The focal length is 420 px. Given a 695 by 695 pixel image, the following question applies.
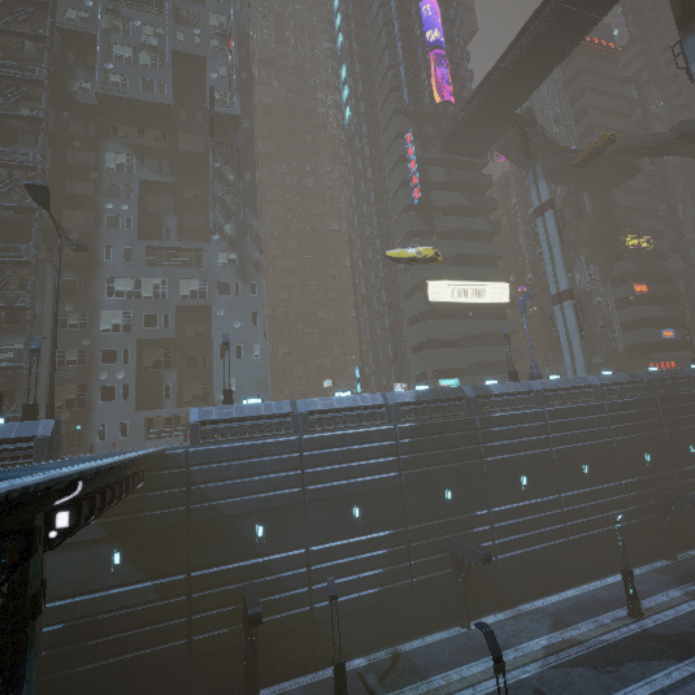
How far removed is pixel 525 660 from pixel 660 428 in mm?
22568

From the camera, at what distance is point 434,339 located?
4182 cm

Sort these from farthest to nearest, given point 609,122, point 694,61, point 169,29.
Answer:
1. point 609,122
2. point 169,29
3. point 694,61

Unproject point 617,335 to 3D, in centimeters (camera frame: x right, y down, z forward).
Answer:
(3435, -157, 5072)

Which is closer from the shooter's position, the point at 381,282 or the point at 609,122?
the point at 381,282

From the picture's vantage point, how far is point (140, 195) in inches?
1570

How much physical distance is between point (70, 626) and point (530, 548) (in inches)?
1008

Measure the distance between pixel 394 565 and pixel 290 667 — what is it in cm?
716

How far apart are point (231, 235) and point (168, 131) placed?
11.8 meters

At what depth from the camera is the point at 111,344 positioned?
116 ft

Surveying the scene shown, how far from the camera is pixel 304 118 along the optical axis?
72.7 meters

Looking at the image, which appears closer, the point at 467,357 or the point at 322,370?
the point at 467,357

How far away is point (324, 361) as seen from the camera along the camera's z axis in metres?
66.4

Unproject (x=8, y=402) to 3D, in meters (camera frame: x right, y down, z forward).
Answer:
(-24.31, 3.82, 31.70)

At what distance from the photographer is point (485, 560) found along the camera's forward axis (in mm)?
22417

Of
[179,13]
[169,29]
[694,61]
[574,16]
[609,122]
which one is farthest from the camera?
[609,122]

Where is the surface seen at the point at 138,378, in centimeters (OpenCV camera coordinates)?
(-1780, 256, 3695)

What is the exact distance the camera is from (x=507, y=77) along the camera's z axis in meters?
35.6

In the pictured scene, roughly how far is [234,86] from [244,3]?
582 inches

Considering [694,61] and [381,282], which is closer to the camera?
[694,61]

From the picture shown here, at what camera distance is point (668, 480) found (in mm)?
32105

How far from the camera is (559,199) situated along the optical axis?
169ft

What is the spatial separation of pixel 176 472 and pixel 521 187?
56.4 m
